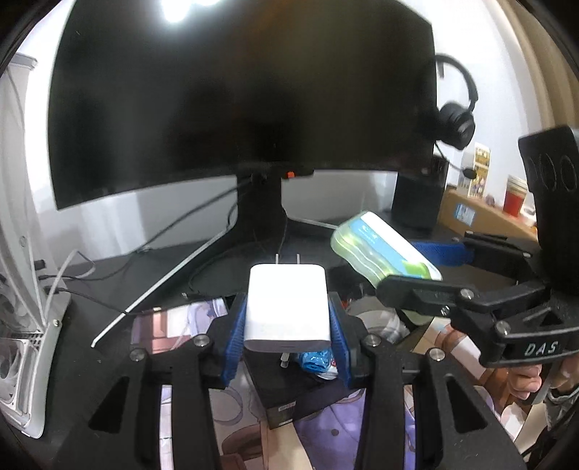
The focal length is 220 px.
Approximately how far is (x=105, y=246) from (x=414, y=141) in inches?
30.99

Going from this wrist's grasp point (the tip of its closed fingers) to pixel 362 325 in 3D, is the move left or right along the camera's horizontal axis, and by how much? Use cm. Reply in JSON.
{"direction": "right", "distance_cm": 3.2}

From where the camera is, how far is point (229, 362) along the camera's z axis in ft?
0.23

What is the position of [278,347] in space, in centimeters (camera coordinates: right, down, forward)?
(-0.4, 5.2, 9.9)

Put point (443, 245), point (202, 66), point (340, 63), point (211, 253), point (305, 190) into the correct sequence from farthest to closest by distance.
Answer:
1. point (305, 190)
2. point (211, 253)
3. point (340, 63)
4. point (202, 66)
5. point (443, 245)

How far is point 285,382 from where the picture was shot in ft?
0.62

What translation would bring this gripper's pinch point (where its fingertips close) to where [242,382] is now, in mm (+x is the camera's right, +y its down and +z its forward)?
(-45, 108, 56)

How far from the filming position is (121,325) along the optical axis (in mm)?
221

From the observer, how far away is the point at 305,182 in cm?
64.1

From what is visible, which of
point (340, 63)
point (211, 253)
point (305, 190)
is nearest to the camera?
point (340, 63)

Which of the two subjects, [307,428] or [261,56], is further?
[261,56]

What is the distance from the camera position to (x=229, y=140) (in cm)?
21.7

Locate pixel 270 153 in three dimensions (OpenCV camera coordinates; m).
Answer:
(-0.020, -0.099, 0.241)

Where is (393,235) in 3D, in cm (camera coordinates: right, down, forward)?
(6.9, -0.3, 13.3)

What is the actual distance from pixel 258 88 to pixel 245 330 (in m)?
0.23

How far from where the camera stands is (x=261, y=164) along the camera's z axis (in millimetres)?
243

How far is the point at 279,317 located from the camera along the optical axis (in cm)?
9.6

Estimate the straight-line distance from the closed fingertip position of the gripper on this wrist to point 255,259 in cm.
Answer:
26.1

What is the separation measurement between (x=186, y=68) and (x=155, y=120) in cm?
6.3

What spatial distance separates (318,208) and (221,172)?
0.50m

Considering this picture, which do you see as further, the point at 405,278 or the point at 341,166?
the point at 341,166

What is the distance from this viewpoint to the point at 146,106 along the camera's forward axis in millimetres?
161

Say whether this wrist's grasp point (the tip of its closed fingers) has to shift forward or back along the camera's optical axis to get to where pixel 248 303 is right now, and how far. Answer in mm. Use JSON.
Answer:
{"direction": "back", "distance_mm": 28}

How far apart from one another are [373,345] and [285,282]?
53mm

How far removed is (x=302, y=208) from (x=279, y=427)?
0.60 metres

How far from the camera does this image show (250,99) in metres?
0.20

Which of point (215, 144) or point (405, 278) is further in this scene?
point (215, 144)
